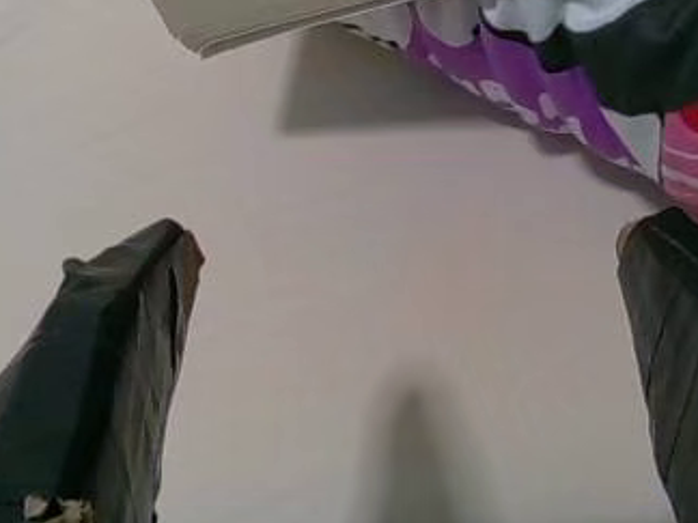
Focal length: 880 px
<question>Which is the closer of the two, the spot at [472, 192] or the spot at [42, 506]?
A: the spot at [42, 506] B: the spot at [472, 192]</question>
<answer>A</answer>
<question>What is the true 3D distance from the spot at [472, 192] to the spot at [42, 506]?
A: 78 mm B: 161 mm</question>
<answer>B</answer>
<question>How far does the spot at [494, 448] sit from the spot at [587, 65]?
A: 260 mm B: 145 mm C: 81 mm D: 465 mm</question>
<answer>C</answer>
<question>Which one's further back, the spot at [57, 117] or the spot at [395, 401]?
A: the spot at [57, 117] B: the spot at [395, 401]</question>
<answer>A</answer>
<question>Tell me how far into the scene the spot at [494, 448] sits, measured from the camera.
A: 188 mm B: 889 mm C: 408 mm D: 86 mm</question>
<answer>A</answer>
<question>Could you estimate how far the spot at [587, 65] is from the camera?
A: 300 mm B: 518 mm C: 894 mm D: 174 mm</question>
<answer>D</answer>
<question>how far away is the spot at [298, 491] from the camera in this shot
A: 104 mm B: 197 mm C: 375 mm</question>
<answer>B</answer>
